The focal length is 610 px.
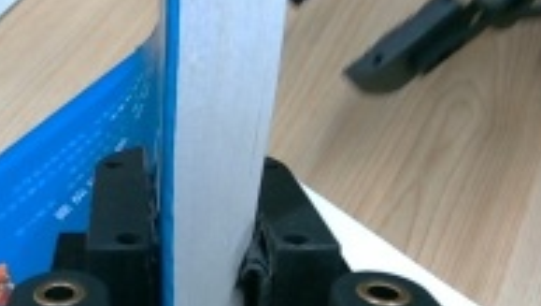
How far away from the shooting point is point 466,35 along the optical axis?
0.710 feet

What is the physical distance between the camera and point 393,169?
0.848 ft

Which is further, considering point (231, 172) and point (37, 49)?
point (37, 49)

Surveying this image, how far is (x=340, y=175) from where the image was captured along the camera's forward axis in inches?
10.03

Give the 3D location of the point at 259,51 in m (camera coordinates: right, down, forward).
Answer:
(-0.002, -0.014, 0.090)

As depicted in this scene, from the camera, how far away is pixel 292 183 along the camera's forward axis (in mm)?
105

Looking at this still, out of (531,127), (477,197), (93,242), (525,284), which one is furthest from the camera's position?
(531,127)

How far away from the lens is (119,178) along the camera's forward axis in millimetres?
101

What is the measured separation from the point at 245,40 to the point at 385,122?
196 mm

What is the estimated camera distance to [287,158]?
0.851 ft

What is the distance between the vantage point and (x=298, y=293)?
8.4 centimetres

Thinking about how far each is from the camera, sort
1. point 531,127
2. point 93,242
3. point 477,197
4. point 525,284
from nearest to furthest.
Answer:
1. point 93,242
2. point 525,284
3. point 477,197
4. point 531,127

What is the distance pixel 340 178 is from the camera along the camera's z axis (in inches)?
9.97

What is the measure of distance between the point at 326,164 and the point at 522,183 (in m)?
0.07

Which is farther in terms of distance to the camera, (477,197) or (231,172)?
(477,197)

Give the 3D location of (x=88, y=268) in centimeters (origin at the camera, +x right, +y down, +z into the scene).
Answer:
(-2.4, 1.5, 7.8)

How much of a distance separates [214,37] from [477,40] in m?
0.26

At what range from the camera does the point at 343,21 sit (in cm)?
32.5

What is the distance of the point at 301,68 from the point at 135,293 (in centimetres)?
22.8

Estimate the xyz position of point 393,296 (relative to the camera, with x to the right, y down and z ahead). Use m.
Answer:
(0.015, 0.018, 0.079)

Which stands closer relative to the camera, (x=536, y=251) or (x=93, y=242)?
(x=93, y=242)

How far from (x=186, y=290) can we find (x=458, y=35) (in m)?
0.16

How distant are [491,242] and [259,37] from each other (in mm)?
175
